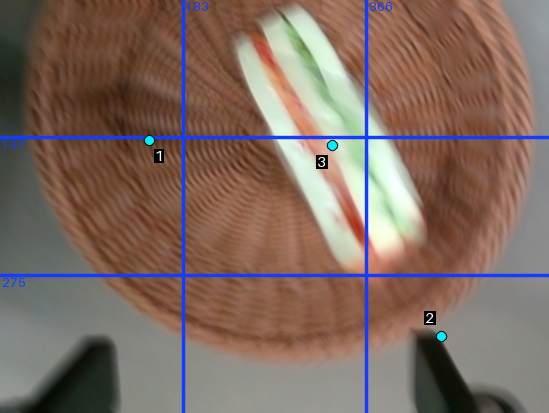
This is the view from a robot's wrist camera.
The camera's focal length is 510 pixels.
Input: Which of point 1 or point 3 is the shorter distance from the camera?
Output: point 3
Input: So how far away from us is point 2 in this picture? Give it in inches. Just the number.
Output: 15.2
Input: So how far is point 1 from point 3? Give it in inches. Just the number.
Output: 6.2
